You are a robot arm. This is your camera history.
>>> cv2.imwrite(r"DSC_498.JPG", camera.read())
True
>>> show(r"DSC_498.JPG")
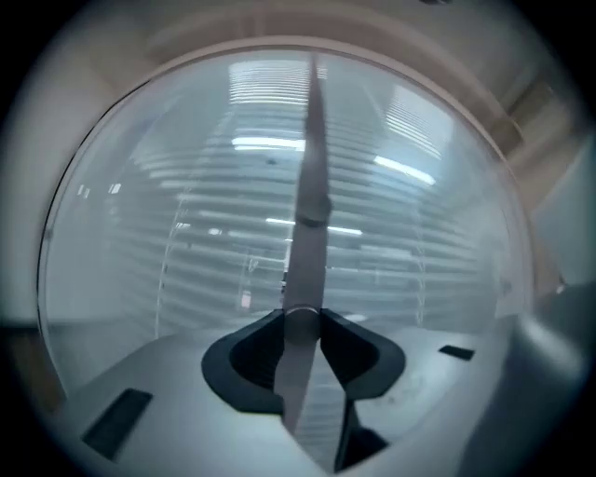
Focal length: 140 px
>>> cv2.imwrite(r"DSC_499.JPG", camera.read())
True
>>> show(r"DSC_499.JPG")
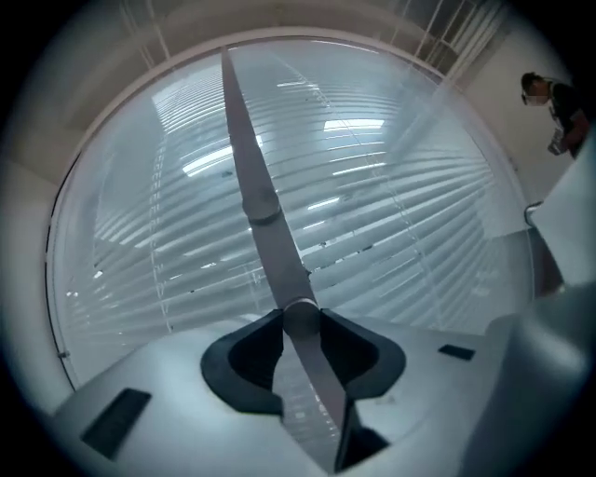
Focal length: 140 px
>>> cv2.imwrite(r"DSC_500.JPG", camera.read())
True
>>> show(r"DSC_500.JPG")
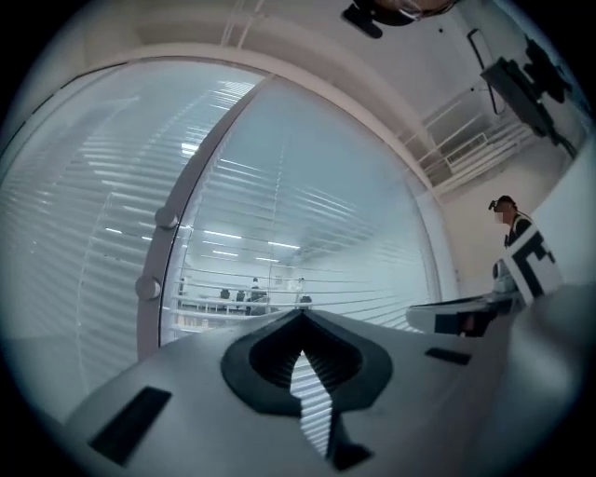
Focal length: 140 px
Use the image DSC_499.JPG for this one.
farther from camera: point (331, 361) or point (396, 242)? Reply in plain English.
Probably point (396, 242).
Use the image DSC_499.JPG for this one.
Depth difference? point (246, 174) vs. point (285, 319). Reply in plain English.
Approximately 0.035 meters.
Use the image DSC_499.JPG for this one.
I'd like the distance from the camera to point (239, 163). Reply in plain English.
Point (239, 163) sits about 0.131 meters away.
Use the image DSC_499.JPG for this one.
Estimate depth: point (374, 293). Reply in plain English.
It's 0.148 meters away.
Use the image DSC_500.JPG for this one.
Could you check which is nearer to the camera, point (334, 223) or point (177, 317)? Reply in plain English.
Point (177, 317) is closer.
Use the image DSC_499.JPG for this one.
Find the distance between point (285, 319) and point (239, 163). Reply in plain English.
Straight line: 0.151 meters.
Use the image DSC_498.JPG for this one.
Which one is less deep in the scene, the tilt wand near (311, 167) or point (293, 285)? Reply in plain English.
Point (293, 285).
